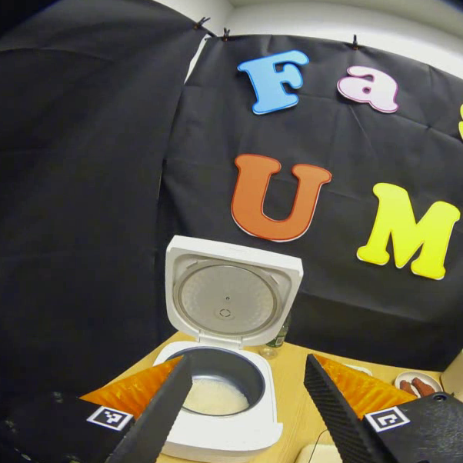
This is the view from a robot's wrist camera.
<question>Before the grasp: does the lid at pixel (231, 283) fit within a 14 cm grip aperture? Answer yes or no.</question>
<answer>no</answer>
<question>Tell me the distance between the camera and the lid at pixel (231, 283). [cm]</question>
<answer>39.7</answer>
